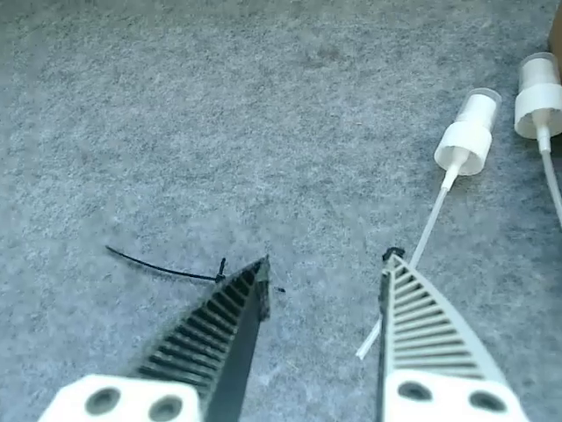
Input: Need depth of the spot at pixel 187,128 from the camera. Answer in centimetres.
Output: 25.7
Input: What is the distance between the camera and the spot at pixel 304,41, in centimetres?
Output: 26.7
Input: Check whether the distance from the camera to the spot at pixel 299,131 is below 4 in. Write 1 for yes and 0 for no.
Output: 0
